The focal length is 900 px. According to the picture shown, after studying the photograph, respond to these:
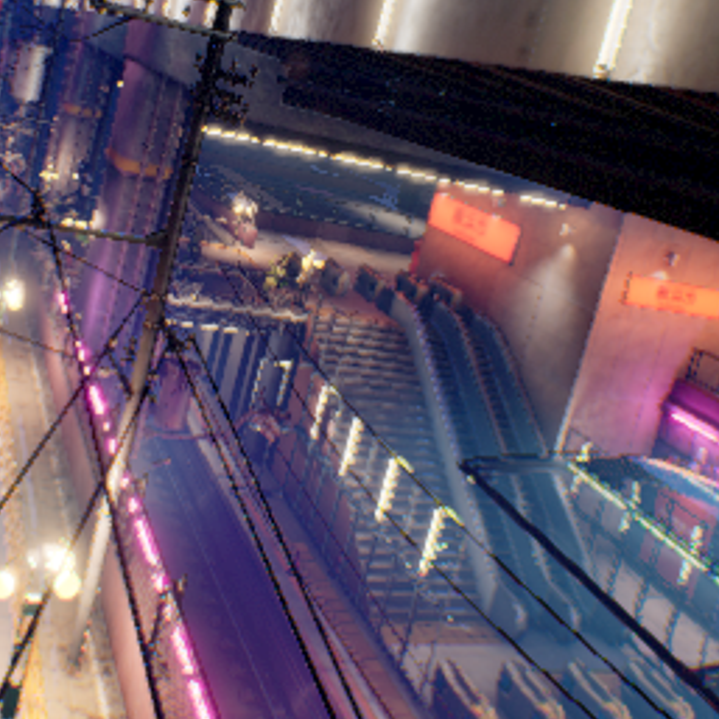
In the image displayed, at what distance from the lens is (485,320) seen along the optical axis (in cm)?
3773

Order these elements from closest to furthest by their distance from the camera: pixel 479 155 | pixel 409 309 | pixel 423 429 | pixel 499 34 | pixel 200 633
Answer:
1. pixel 499 34
2. pixel 479 155
3. pixel 200 633
4. pixel 423 429
5. pixel 409 309

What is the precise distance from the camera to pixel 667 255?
3321 centimetres

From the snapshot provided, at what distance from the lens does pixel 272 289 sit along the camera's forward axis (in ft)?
111

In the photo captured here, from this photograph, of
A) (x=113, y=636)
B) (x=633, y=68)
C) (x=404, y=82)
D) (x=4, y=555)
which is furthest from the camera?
(x=404, y=82)

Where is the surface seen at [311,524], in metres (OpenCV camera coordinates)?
(-1.75, 5.13, 31.48)

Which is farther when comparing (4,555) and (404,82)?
(404,82)

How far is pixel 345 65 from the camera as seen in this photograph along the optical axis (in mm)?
21644

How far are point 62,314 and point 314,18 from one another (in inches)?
431

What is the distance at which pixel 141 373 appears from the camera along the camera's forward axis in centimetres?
1179

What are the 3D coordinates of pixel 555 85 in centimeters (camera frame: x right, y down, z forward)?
(265, -380, 1212)

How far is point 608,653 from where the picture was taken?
1206 inches

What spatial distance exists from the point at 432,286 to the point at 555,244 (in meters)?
7.44

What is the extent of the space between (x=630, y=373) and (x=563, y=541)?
6.52 meters

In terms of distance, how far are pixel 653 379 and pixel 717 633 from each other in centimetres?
835

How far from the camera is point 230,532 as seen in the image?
31.6 m

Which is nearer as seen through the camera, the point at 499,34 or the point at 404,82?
the point at 499,34

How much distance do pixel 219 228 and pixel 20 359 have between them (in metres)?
23.2

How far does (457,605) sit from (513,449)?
23.7 ft

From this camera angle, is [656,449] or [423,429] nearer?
[423,429]

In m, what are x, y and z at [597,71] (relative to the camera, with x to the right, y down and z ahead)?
(2.32, -2.87, 8.75)

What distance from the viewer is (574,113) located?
1440 centimetres

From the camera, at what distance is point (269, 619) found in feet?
92.3
